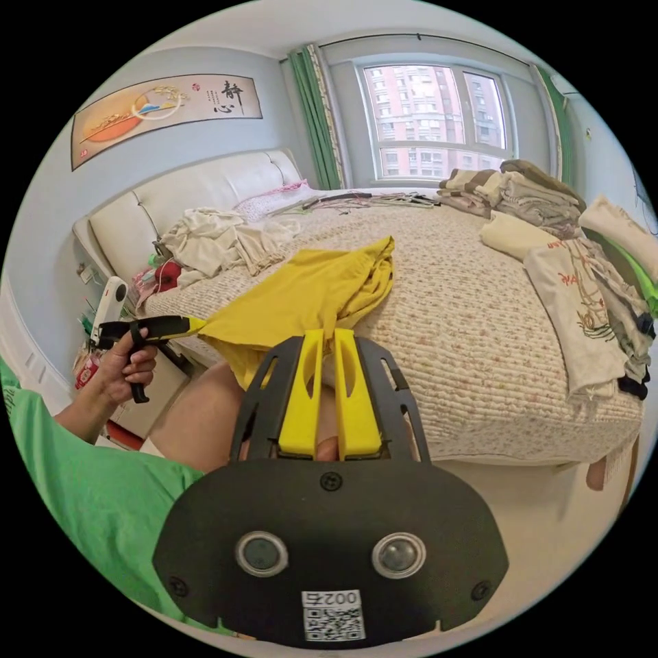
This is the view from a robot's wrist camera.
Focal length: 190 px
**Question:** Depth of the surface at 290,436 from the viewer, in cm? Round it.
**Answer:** 6

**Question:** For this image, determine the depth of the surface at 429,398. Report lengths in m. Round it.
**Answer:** 0.25

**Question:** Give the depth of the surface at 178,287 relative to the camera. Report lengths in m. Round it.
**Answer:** 0.64

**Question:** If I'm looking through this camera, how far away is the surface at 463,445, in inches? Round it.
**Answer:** 10

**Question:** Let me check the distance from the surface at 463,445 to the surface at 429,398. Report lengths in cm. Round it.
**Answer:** 15

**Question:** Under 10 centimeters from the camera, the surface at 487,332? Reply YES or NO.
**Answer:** NO

